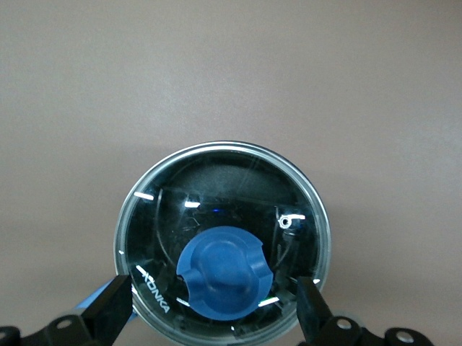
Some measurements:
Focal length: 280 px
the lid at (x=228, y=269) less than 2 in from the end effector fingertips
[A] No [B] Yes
[B]
